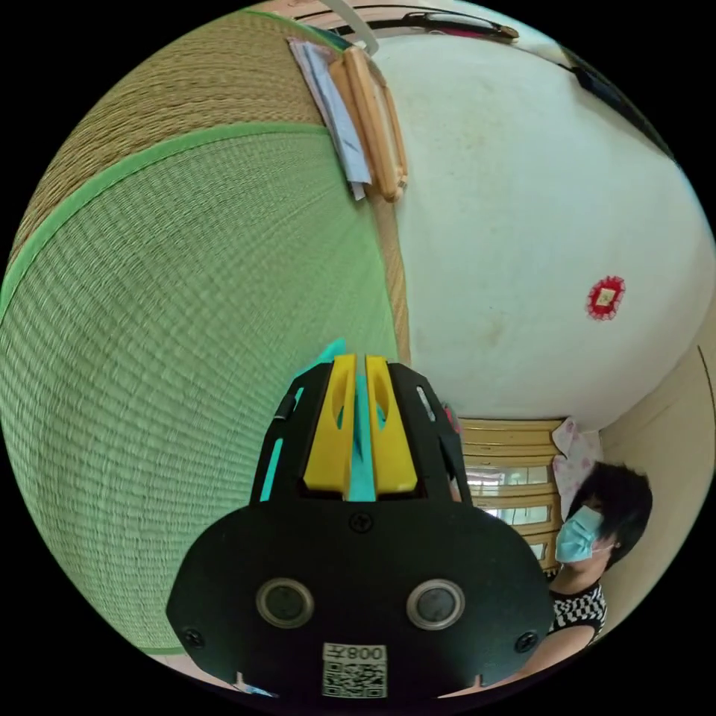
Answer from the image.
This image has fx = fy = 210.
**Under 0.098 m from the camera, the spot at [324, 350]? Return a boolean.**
False

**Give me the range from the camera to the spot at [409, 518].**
~0.047 m

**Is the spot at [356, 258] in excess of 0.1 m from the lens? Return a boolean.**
True

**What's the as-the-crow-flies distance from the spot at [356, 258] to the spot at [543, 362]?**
~1.499 m

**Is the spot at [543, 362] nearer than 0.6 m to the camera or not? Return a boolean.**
False

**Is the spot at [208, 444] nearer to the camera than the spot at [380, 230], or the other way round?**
The spot at [208, 444]

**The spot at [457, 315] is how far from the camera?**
~1.065 m

